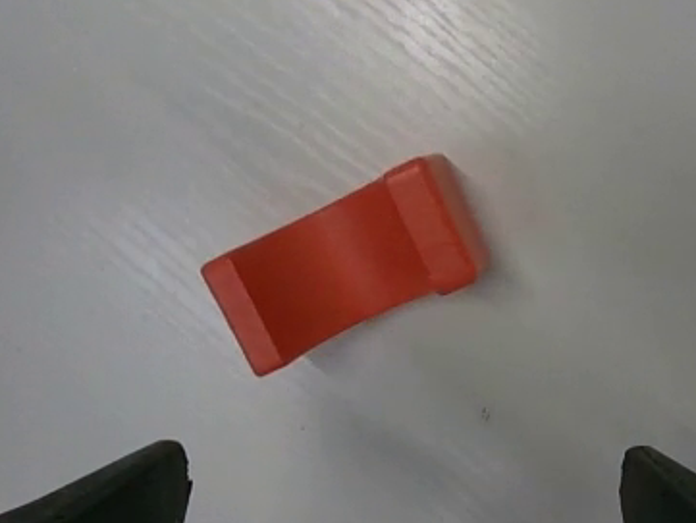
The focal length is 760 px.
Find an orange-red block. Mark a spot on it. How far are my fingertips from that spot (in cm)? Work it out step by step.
Where the fingertips would meet: at (400, 460), depth ~ 14.9 cm
Orange-red block: at (398, 242), depth ~ 18.1 cm
Forward = object depth - fingertip depth = 18.1 - 14.9 = 3.2 cm
Right of the fingertips ~ -0.2 cm
Down from the fingertips ~ -4.8 cm
Distance = sqrt(forward**2 + right**2 + down**2) = sqrt(3.2**2 + (-0.2)**2 + (-4.8)**2) = 5.8 cm
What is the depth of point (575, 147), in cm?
18.2
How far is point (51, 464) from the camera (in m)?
0.232
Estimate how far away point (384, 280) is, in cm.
18.8
